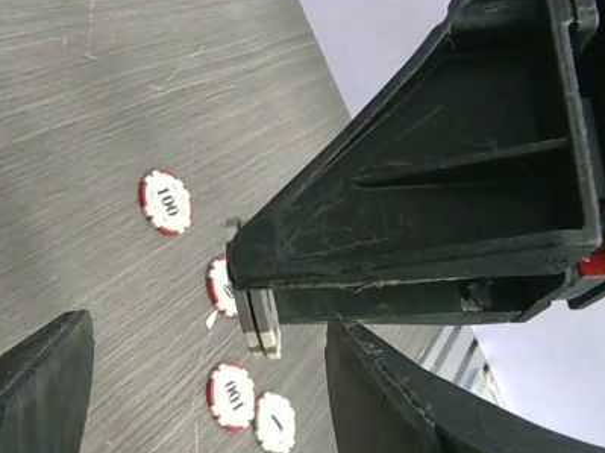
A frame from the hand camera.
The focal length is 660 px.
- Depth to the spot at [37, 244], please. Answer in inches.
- It's 11.9 inches away.
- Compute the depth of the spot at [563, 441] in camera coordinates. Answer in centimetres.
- I'd say 8.0 centimetres.
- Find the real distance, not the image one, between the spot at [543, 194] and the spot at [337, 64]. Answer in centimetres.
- roughly 48.9 centimetres
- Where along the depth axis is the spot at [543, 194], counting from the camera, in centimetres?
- 16.0 centimetres or so.
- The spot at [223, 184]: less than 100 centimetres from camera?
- yes
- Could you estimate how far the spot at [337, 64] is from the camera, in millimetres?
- Depth: 627 millimetres.
